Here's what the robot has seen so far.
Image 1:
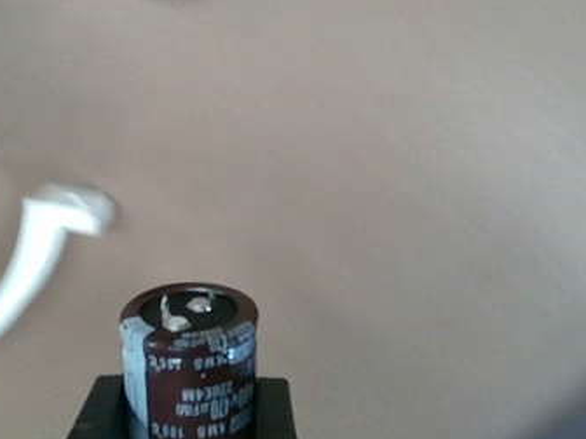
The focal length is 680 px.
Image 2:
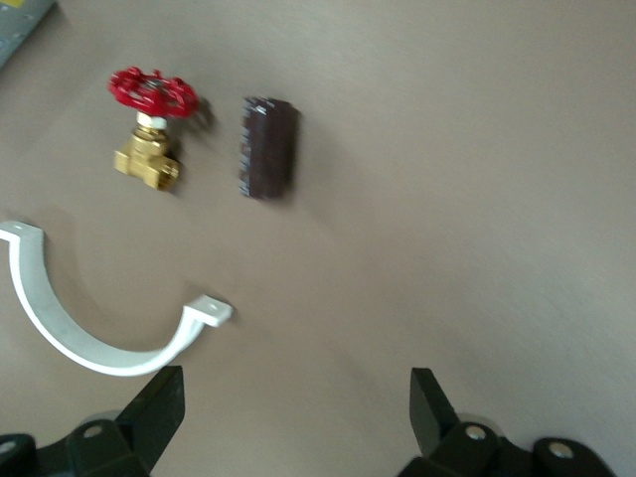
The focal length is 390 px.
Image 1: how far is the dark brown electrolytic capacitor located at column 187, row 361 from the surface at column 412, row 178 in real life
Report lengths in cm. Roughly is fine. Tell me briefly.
Somewhere around 17 centimeters.
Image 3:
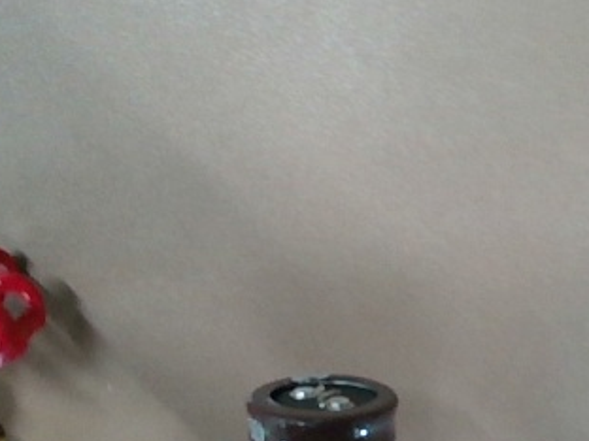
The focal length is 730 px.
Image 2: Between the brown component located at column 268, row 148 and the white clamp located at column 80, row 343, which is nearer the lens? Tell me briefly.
That would be the brown component.
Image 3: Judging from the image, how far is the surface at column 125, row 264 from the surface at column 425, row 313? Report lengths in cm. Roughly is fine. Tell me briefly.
8 centimeters
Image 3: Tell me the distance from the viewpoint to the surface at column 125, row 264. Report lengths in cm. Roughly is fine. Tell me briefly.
Somewhere near 21 centimeters.
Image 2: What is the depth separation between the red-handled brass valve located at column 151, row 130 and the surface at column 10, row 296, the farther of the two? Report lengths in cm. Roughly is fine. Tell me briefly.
Something like 9 centimeters.
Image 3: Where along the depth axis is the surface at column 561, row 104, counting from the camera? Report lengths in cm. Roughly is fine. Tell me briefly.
Its depth is about 18 centimeters.
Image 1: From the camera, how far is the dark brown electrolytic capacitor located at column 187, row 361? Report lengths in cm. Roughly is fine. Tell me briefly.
That's 14 centimeters.
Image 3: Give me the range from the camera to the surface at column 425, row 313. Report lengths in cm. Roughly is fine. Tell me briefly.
About 19 centimeters.
